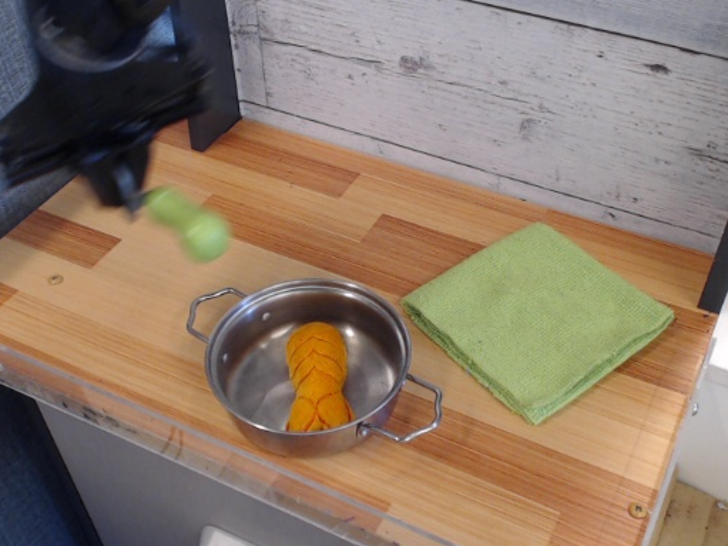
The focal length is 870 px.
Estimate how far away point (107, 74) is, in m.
0.353
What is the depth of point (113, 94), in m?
0.365
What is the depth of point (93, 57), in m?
0.334
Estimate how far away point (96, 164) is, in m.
0.390
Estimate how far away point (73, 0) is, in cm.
31.6
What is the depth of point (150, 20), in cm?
33.5
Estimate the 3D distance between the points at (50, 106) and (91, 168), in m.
0.032
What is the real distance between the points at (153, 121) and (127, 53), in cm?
6.2
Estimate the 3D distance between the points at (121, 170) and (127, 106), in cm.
5.9
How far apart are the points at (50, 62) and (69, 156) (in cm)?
4.4
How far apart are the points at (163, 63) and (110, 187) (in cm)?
6.4
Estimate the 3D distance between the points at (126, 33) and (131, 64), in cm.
1.9
